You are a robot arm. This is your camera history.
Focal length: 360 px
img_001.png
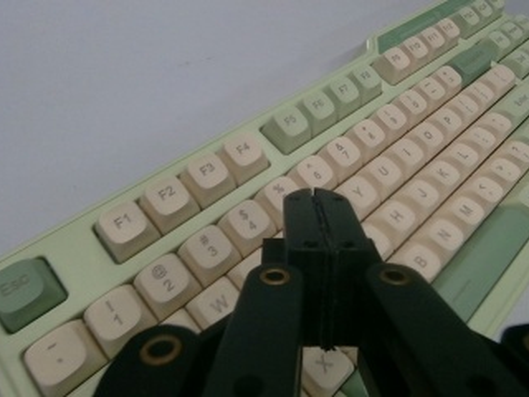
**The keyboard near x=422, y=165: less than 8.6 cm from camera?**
No

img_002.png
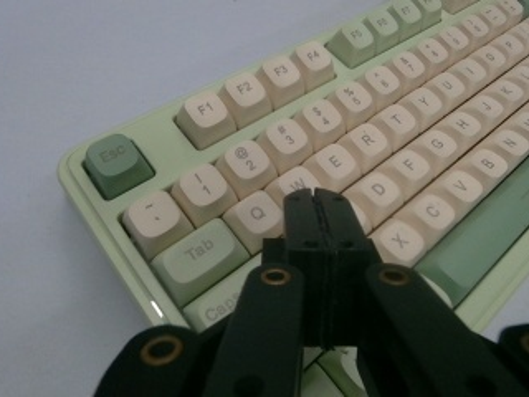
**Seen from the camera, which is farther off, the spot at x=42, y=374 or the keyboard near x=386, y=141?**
keyboard near x=386, y=141

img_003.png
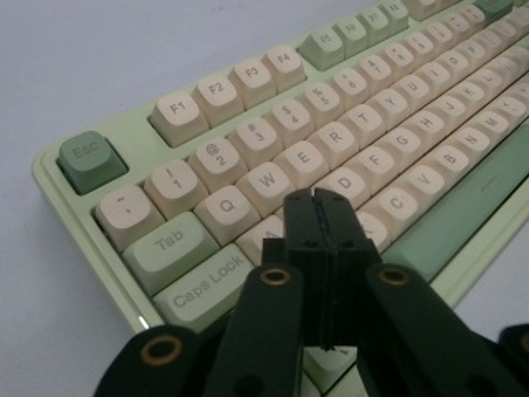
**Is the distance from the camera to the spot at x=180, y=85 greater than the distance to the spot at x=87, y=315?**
Yes

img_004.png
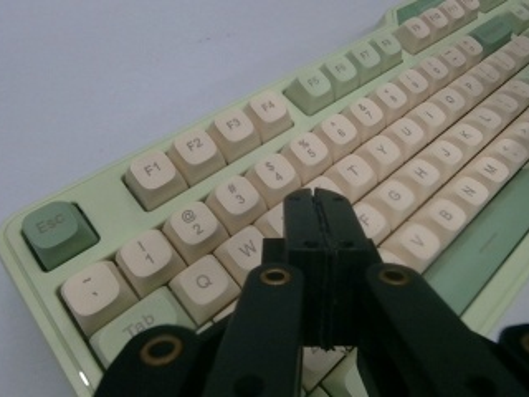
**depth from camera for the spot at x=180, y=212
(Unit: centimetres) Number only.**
12.9

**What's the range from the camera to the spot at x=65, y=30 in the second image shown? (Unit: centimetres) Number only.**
21.8

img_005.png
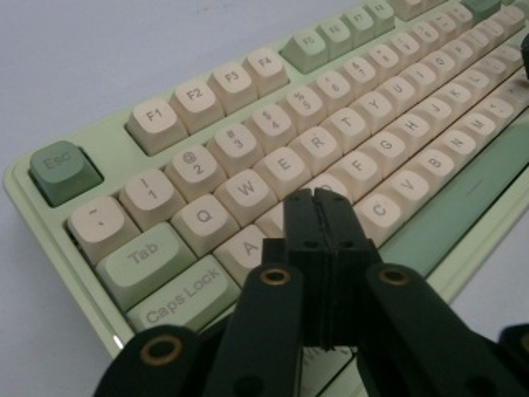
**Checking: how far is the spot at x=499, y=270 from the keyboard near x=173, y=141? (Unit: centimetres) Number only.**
15.2

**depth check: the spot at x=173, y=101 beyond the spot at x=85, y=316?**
Yes

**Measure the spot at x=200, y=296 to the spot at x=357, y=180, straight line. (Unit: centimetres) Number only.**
7.3

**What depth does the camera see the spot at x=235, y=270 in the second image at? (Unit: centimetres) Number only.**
11.9

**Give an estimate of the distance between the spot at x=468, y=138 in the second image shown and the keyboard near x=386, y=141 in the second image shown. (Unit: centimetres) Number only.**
3.8

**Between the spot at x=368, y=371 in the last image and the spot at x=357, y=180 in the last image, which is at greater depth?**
spot at x=357, y=180 in the last image

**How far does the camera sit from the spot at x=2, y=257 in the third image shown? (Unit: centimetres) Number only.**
14.5

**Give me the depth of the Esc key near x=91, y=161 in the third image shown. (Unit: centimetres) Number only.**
12.8

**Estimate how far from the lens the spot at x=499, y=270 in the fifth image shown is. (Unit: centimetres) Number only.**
15.5

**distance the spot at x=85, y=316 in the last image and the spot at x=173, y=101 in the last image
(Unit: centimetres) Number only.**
8.6

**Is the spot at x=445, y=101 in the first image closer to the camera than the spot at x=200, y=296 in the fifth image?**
No

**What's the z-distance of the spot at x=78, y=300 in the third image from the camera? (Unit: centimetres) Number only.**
13.8

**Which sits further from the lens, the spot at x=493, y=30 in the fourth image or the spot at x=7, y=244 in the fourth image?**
spot at x=493, y=30 in the fourth image

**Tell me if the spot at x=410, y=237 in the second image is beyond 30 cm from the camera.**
No

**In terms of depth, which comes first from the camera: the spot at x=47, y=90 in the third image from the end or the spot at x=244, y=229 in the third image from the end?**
spot at x=244, y=229 in the third image from the end

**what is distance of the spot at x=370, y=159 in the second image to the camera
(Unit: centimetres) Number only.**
14.2

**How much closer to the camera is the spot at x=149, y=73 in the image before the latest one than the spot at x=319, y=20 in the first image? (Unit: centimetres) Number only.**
6.4

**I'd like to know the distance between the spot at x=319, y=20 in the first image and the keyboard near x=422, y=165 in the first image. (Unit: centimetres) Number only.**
17.4

